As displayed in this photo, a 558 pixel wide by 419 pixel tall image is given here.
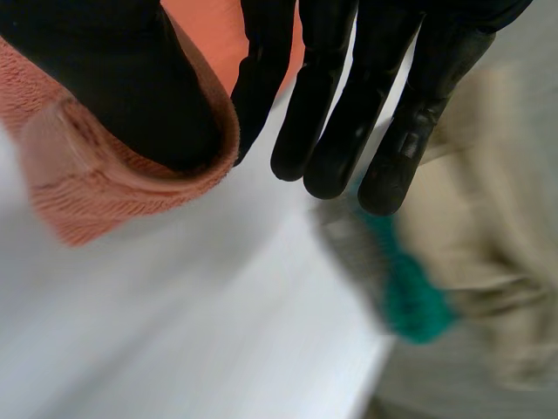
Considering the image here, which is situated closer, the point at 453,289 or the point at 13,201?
the point at 13,201

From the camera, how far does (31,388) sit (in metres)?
0.166

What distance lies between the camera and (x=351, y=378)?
30.4cm

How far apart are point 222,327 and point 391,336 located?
0.658ft

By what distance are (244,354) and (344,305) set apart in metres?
0.118

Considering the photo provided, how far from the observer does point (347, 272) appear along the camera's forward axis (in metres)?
0.338

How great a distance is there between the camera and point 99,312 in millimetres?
193

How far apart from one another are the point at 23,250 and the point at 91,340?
2.33 inches

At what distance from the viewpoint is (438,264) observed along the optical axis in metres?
0.250

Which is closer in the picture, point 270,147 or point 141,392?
point 141,392

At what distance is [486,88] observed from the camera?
0.772 feet

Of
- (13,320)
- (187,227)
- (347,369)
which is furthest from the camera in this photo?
(347,369)

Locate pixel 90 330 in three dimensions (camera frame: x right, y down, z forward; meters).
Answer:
(-0.102, 0.068, 0.188)

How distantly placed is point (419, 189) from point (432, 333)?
12.8 centimetres

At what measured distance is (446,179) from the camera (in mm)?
241

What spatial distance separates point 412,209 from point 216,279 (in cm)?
14.8

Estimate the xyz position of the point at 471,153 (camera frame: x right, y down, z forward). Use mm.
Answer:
(141, -38, 246)

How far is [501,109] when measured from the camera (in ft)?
0.763

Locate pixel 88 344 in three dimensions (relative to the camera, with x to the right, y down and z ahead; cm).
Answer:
(-10.2, 7.5, 18.5)

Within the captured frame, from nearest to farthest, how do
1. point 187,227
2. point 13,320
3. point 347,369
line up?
1. point 13,320
2. point 187,227
3. point 347,369

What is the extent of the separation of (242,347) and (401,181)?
0.601 ft

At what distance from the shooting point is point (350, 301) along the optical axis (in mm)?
328

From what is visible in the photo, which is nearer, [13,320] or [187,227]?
[13,320]
